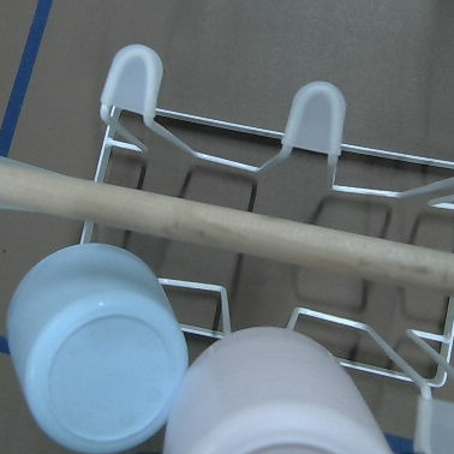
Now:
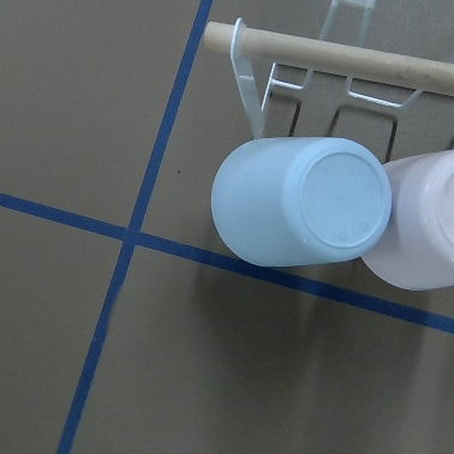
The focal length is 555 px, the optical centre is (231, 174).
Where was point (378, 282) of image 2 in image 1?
hidden
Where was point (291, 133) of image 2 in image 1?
hidden
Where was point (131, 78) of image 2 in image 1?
out of view
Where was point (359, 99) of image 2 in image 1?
[210, 161]
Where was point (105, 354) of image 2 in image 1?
out of view
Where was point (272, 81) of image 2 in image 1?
[108, 140]
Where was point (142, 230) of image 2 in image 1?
out of view
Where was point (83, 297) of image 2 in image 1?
out of view
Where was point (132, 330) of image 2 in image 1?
out of view
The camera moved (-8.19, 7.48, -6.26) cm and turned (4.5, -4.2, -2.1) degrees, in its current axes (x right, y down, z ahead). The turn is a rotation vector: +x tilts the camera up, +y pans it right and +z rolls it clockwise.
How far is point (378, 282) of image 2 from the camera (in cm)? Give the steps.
In image 1: hidden, so can't triangulate
Depth: about 39.0 cm
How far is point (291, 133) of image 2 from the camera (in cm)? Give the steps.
In image 1: hidden, so can't triangulate
Depth: about 42.0 cm
